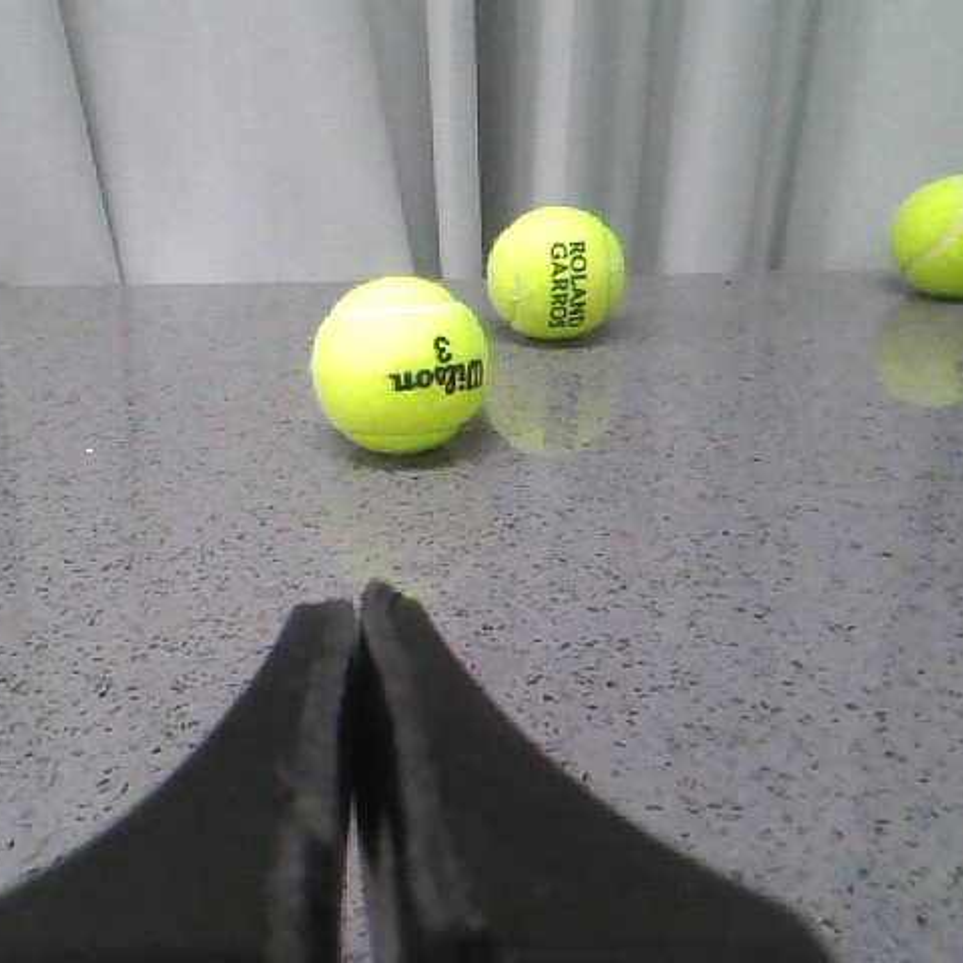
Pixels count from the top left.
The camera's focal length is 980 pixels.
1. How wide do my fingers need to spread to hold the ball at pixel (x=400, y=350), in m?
0.064 m
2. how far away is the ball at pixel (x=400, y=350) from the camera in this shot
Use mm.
346 mm
